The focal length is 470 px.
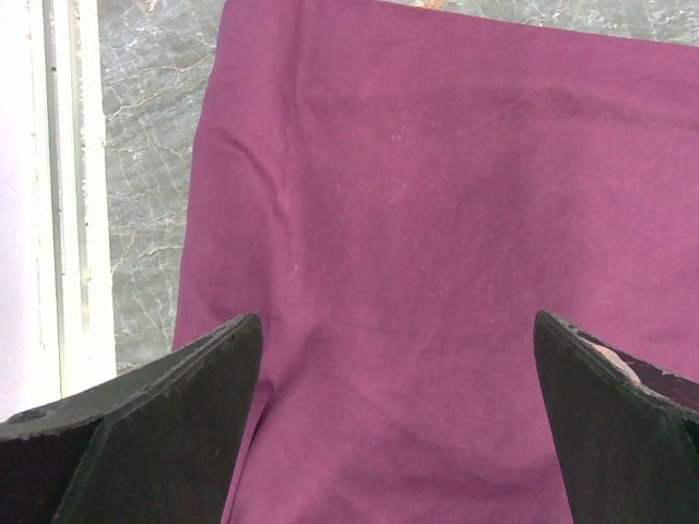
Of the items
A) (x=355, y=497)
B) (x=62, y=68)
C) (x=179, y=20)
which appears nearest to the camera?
(x=355, y=497)

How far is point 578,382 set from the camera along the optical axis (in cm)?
10.4

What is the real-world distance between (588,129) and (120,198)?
0.300 meters

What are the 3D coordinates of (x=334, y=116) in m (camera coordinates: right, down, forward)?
(-0.007, -0.079, 0.259)

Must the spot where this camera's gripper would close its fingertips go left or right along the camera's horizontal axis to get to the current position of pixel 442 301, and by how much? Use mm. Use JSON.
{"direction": "right", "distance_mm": 38}

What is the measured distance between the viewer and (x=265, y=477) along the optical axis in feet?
0.834

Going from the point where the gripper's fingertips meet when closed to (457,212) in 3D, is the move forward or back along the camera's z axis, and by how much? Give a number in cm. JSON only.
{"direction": "forward", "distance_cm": 11.0}

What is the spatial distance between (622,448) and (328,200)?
206mm

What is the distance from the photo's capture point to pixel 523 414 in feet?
0.839

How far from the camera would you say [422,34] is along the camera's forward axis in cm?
24.2

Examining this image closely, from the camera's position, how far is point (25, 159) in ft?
1.278

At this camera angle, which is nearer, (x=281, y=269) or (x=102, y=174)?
(x=281, y=269)

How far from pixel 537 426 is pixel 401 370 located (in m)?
0.083

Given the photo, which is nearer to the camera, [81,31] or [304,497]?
[304,497]

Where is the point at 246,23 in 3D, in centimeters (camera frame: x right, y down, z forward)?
(-5.4, -12.8, 26.0)

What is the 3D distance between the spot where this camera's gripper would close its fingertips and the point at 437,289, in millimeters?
121

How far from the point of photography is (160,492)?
8.9cm

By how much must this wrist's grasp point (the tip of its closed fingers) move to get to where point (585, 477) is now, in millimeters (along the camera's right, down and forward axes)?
(39, 30, -48)

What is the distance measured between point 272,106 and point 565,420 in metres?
0.208

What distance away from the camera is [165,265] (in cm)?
33.6

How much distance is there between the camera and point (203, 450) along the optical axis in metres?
0.108

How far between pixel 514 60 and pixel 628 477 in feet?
0.711

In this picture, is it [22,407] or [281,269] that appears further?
[22,407]

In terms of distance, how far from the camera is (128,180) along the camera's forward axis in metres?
0.338

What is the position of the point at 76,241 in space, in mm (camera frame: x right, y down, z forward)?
(-199, -15, 370)

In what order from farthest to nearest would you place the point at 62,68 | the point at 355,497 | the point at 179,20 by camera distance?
1. the point at 62,68
2. the point at 179,20
3. the point at 355,497
